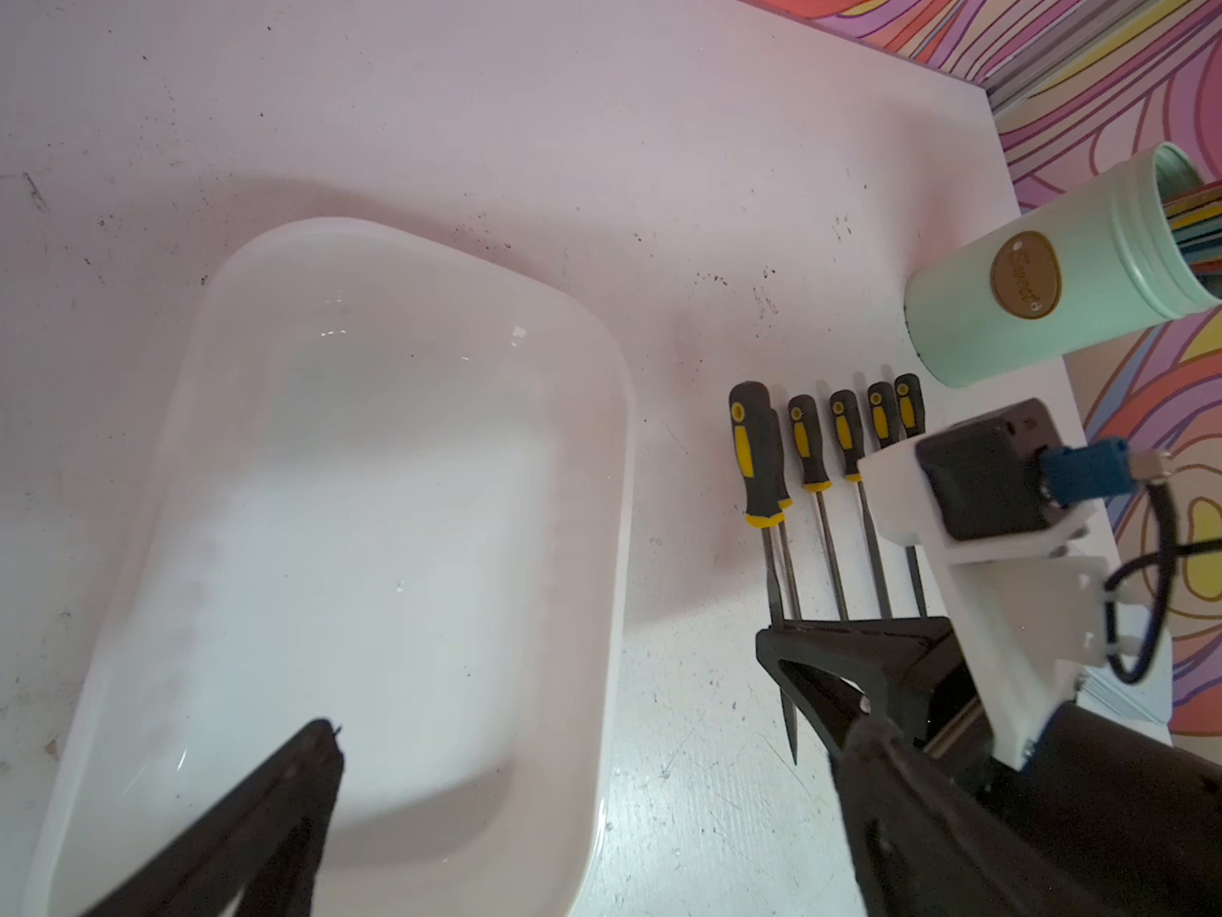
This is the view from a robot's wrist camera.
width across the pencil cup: 9.6 cm
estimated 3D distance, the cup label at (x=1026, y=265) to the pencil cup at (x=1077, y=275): 3.1 cm
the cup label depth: 36.4 cm
